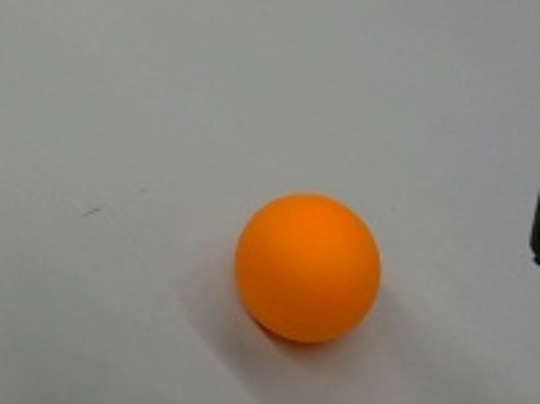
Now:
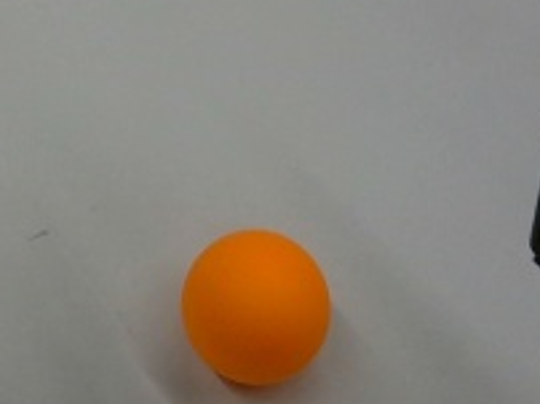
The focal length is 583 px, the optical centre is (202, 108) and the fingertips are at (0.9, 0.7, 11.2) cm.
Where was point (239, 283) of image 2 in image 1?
[292, 241]
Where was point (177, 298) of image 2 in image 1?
[229, 261]
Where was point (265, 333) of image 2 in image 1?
[320, 283]
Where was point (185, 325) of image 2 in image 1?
[238, 286]
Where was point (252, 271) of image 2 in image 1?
[304, 229]
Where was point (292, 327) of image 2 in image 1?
[345, 282]
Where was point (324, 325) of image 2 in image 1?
[375, 281]
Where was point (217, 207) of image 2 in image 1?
[260, 194]
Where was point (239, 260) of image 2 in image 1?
[291, 220]
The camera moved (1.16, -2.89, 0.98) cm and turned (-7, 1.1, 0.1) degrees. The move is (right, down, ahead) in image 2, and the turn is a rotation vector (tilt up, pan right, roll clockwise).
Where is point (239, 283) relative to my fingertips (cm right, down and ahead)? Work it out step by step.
In image 1: (292, 241)
Lens distortion: small
Corrected for the turn = (292, 241) rotated by (7, -1.1, -0.1) degrees = (279, 167)
Parallax in y = 167 - 283 = -116 px
Pixels from centre = 167 - 108 = 59 px
Depth = (focal length * move down - pixels from centre * move ahead) / parallax = (583 * (-2.89) - 59 * 0.98) / (-116) = (-1684.87 - 57.82) / (-116) = -1742.69 / (-116) = 15.0 cm
Right of the camera = (x - centre x) * depth / focal length = (239 - 202) * 15.0 / 583 = 1.0 cm
Down from the camera = (y - centre y) * depth / focal length = (283 - 108) * 15.0 / 583 = 4.5 cm
From the fingertips = (right, down, depth) - fingertips = (1.0, 4.5, 15.0) - (0.9, 0.7, 11.2) = (0.1, 3.8, 3.8) cm
Between the fingers? no
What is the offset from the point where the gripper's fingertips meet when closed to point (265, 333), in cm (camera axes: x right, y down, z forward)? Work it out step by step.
In image 1: (320, 283)
Lens distortion: small
Corrected for the turn = (320, 283) rotated by (7, -1.1, -0.1) degrees = (305, 207)
Parallax in y = 207 - 333 = -126 px
Pixels from centre = 207 - 108 = 99 px
Depth = (focal length * move down - pixels from centre * move ahead) / parallax = (583 * (-2.89) - 99 * 0.98) / (-126) = (-1684.87 - 97.02) / (-126) = -1781.89 / (-126) = 14.1 cm
Right of the camera = (x - centre x) * depth / focal length = (265 - 202) * 14.1 / 583 = 1.5 cm
Down from the camera = (y - centre y) * depth / focal length = (333 - 108) * 14.1 / 583 = 5.4 cm
From the fingertips = (right, down, depth) - fingertips = (1.5, 5.4, 14.1) - (0.9, 0.7, 11.2) = (0.6, 4.7, 2.9) cm
Between the fingers? no
